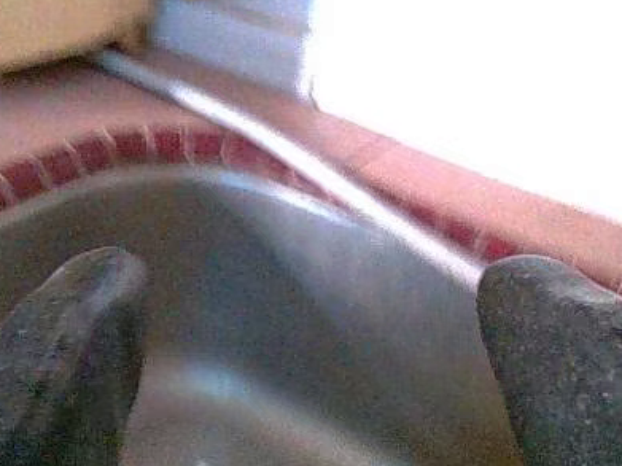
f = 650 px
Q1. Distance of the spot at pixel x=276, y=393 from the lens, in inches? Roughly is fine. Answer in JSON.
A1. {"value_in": 13}

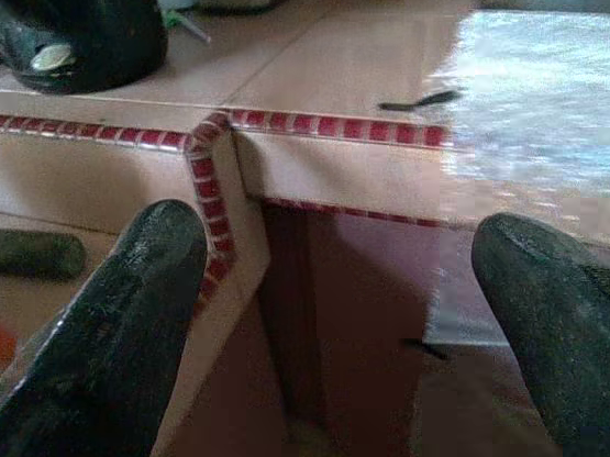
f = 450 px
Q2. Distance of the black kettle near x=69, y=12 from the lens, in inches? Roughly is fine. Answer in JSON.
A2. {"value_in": 15}

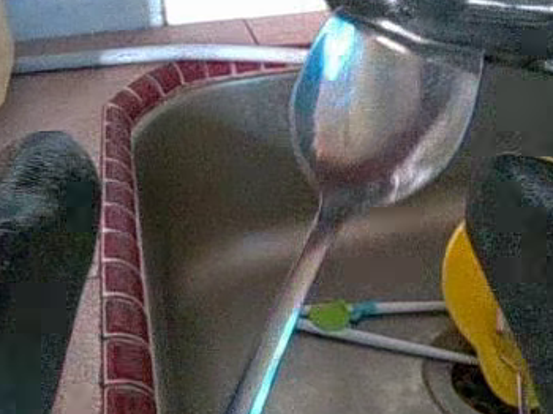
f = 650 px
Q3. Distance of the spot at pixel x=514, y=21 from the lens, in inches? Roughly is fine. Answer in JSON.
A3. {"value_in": 5}

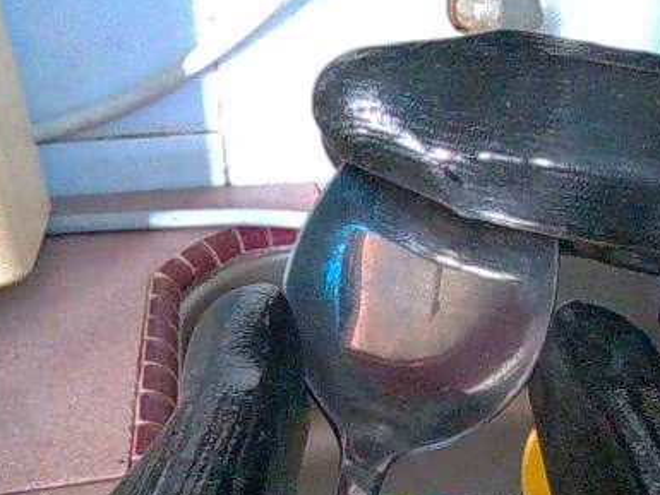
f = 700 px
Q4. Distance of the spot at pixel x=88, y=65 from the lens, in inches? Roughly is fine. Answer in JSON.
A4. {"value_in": 17}

